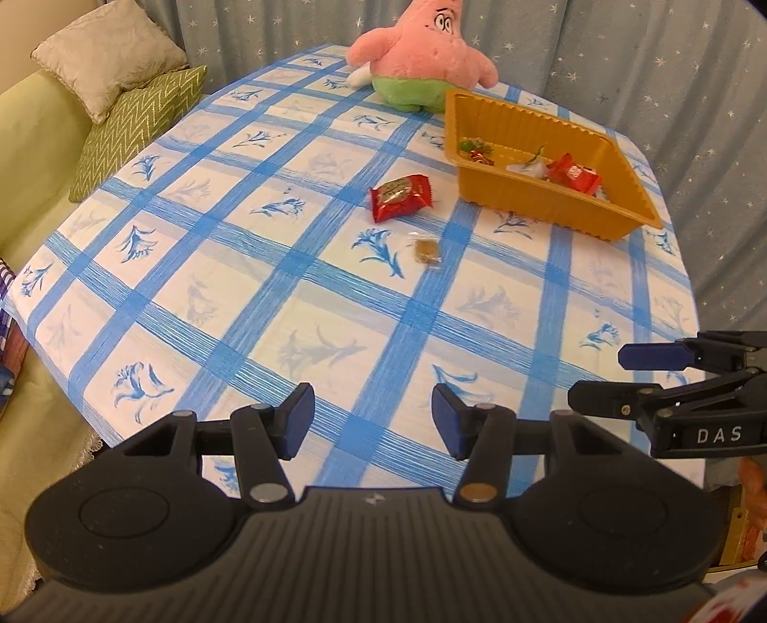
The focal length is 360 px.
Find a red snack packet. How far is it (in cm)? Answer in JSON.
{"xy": [400, 197], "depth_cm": 34.3}
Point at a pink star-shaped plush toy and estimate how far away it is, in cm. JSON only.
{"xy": [422, 63], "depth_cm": 41.4}
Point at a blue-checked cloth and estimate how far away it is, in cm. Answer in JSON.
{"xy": [297, 307], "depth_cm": 29.6}
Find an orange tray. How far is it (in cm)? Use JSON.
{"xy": [570, 206], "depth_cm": 34.0}
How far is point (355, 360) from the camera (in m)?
0.27
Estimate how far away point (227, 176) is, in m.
0.39
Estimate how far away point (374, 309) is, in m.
0.30
